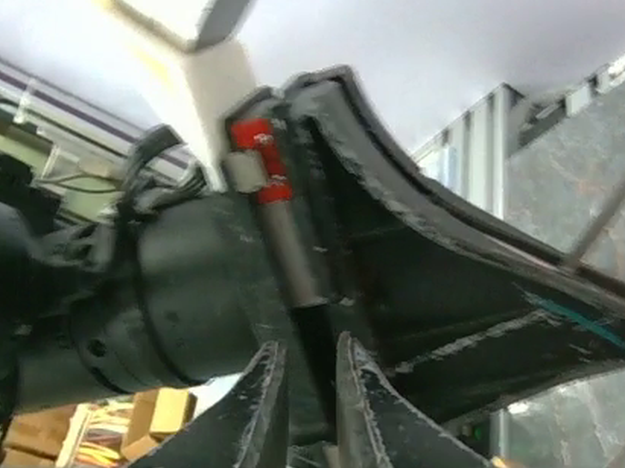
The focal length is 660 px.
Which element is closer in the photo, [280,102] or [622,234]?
[280,102]

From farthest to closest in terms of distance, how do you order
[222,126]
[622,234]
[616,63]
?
[616,63], [622,234], [222,126]

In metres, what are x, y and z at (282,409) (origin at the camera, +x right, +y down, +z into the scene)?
(-0.006, 0.032, 0.119)

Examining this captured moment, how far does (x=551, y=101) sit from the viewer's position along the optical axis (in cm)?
55.0

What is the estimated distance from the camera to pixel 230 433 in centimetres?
8.9

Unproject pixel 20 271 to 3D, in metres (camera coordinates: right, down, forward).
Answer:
(-0.074, 0.010, 0.167)

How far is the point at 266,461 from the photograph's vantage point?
91mm

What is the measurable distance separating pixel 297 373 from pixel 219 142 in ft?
0.198

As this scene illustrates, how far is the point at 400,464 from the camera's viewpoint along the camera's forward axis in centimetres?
7.7

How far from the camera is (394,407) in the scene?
0.325 feet

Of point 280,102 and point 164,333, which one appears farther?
point 164,333

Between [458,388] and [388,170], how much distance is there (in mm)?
67

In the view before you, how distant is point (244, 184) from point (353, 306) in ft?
0.137

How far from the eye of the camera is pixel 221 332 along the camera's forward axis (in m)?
0.177

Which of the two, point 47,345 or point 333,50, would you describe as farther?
point 333,50

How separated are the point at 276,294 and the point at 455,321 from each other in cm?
5.3

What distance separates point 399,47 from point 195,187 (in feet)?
1.404

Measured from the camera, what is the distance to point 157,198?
0.190m

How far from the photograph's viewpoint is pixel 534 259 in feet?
0.587

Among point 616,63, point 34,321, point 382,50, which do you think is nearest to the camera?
point 34,321

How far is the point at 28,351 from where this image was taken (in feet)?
0.601

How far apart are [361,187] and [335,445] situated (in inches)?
2.71

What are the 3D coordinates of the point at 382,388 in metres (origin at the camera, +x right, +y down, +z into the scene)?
(0.012, 0.026, 0.109)
